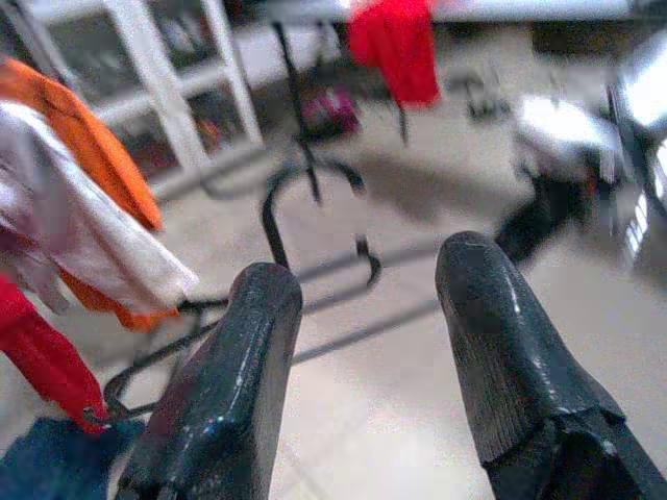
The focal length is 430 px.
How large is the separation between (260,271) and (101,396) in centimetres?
99.1

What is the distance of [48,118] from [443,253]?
2.889 ft

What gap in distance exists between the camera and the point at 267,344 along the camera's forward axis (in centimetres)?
7.1

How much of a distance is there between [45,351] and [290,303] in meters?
0.886

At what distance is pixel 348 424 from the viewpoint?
972mm

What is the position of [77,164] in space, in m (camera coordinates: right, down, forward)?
(-0.477, -0.167, 0.781)

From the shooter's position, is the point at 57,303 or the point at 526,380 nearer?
the point at 526,380

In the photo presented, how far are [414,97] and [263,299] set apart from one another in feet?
3.536

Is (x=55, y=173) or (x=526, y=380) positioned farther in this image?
(x=55, y=173)

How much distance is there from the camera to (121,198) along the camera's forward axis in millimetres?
812

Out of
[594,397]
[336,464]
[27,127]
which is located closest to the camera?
[594,397]

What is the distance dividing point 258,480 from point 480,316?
0.046 meters

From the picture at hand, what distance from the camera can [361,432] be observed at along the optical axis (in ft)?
3.124

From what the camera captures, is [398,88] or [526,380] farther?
[398,88]

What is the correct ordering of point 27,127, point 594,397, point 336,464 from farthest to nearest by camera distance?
1. point 336,464
2. point 27,127
3. point 594,397

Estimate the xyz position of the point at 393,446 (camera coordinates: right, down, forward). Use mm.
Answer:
(126, 418, 918)

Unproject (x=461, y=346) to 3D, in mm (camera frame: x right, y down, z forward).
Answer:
(24, 18, 83)

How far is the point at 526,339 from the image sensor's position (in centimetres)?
6.7

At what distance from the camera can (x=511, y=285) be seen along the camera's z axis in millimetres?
79

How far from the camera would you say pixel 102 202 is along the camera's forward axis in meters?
0.741

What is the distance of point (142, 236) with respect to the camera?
2.589ft

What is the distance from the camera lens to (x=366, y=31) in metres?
1.037

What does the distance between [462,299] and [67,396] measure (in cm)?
95.7
